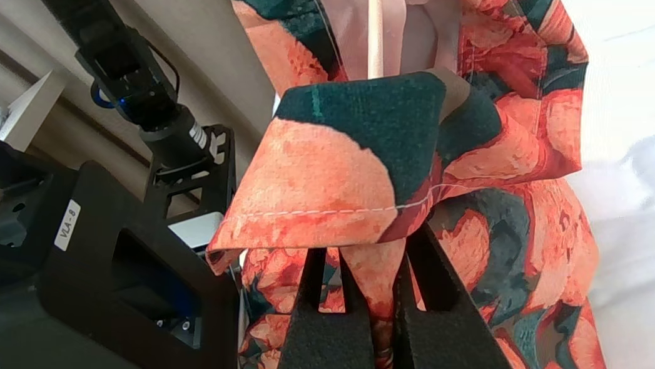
Comparing pixel (74, 99) with pixel (40, 332), the object at greater depth is pixel (74, 99).
From the look of it, pixel (181, 215) is 60.2 cm from the camera.
The direct distance between pixel (224, 316) and pixel (114, 126) works out to 115.7 cm.
The scene depth at pixel (176, 174) is 67.2 cm.
Pixel (224, 316) is at a depth of 46.3 cm.
When pixel (620, 366) and pixel (114, 126) are compared by distance to the camera, the closer is pixel (620, 366).
Between pixel (620, 366) and pixel (176, 174), the distance is 62.5 cm.
